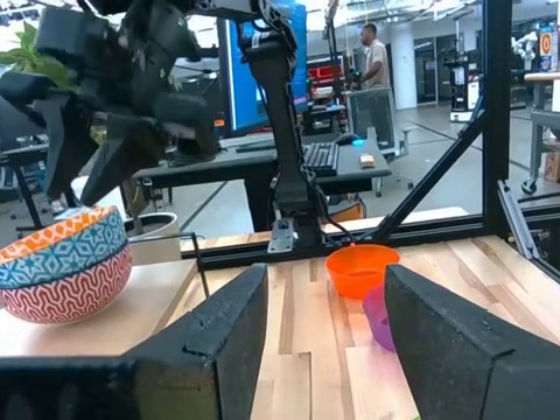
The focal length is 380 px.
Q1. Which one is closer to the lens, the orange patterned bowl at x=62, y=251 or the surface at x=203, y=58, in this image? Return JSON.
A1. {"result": "orange patterned bowl at x=62, y=251"}

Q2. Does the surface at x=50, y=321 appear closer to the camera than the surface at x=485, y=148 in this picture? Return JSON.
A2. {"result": true}

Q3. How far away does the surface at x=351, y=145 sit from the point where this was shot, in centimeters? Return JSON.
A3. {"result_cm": 159}

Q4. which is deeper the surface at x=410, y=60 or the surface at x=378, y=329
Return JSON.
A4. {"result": "surface at x=410, y=60"}

